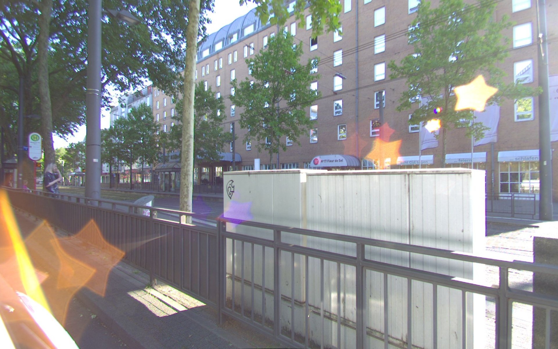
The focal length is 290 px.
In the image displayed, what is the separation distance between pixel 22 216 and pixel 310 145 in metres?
28.4

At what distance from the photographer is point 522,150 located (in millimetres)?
21793

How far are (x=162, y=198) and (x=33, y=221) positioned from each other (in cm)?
1850

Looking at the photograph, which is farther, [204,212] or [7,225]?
[204,212]

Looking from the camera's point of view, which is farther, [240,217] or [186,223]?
[240,217]

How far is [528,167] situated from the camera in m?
21.8

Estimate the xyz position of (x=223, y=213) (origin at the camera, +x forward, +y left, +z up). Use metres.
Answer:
(14.35, 2.55, -1.92)

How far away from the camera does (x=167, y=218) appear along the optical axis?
34.1 ft

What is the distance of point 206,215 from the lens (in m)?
13.5

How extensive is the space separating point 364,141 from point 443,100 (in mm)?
17549

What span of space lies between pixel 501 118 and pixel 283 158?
22728 millimetres

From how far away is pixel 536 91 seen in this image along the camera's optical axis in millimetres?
11492

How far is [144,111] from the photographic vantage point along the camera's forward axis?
39936mm

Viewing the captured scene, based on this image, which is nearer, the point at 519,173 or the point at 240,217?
the point at 240,217

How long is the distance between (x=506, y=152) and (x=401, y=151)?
26.0 ft

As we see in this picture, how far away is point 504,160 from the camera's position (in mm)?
22230

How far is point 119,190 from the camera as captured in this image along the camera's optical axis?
43.2 metres

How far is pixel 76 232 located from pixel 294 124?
586 inches

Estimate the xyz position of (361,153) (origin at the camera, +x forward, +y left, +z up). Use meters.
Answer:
(30.62, -9.14, 2.08)

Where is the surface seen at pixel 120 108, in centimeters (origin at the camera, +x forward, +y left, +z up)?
(2581, 1371, 567)

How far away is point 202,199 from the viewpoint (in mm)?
23054

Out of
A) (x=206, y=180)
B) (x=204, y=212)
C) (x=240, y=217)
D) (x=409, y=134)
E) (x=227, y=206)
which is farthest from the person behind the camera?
(x=206, y=180)

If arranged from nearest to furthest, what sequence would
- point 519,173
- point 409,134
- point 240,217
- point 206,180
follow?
point 240,217 → point 519,173 → point 409,134 → point 206,180
